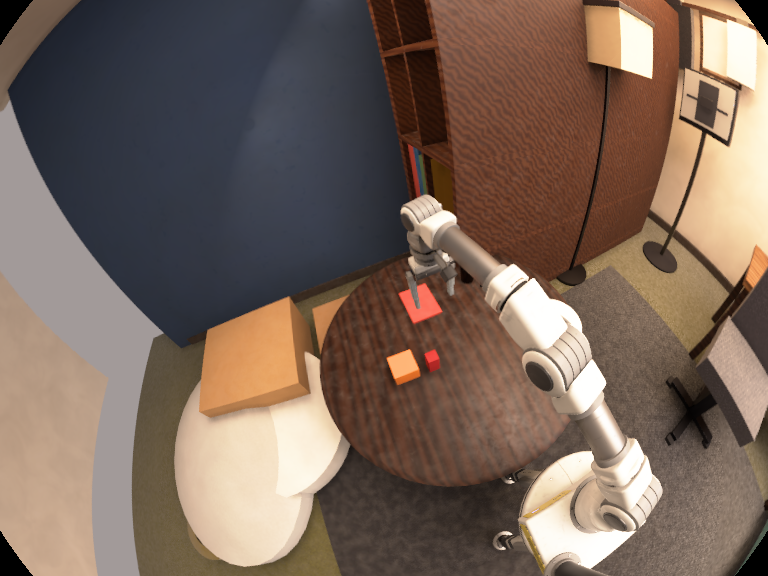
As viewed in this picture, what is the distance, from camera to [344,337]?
1.133 m

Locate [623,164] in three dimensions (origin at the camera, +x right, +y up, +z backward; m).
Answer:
(1.496, 0.771, -1.119)

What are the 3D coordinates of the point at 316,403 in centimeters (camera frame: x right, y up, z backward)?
(-33.4, -57.2, -124.6)

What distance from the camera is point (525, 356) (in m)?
0.349

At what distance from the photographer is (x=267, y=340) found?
1400 mm

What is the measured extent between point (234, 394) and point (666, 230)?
12.550 ft

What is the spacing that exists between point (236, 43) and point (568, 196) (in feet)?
6.094

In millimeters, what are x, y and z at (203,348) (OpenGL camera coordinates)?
(-1494, -501, -1889)

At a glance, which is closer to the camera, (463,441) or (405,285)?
(463,441)

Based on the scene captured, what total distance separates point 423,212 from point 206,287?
1.796 metres

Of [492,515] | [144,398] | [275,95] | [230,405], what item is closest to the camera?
[492,515]

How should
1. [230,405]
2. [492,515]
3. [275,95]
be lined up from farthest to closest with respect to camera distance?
[230,405]
[275,95]
[492,515]

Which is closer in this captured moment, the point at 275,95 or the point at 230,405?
the point at 275,95

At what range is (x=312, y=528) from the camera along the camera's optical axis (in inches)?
36.98

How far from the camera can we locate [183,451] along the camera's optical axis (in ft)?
3.558

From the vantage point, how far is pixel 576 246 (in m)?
1.488

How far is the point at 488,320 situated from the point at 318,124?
127.4 cm

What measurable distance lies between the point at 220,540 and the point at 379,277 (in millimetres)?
1621

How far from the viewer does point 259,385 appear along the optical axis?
3.972 feet

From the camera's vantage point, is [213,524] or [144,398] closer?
[213,524]

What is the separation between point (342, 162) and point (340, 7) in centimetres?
90.1

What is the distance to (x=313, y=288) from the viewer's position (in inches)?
77.75

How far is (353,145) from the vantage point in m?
1.385
